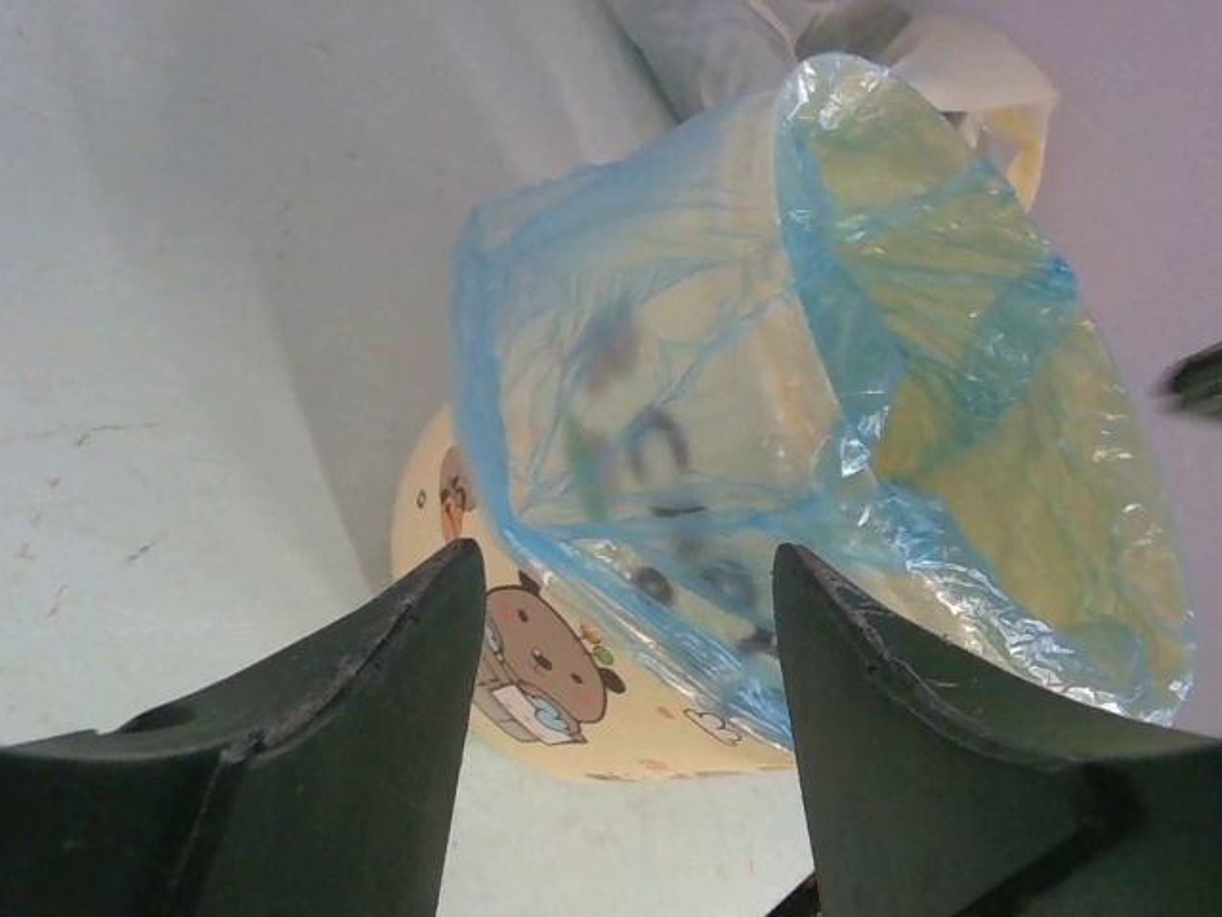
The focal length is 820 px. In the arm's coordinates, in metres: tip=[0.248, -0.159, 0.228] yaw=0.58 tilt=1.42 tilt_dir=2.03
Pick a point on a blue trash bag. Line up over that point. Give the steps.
Blue trash bag: pixel (781, 358)
Going straight down, the gripper lands at: (238, 736)
Gap right in the picture ≈ 0.035 m
Gap up in the picture ≈ 0.053 m
Picture right, in the arm's axes = (cos(yaw), sin(yaw)) = (cos(0.58), sin(0.58)) = (0.836, 0.548)
Picture up, in the arm's axes = (-sin(yaw), cos(yaw)) = (-0.548, 0.836)
Move = gap right × picture right + gap up × picture up = 0.035 × (0.836, 0.548) + 0.053 × (-0.548, 0.836) = (0.000, 0.063) m
Goal = tip + move = (0.248, -0.159) + (0.000, 0.063) = (0.248, -0.096) m
Length of the move = √(0.000² + 0.063²) = 0.063 m
Lined up before the move (within 0.02 m)? 0.063 ≥ 0.02, so no
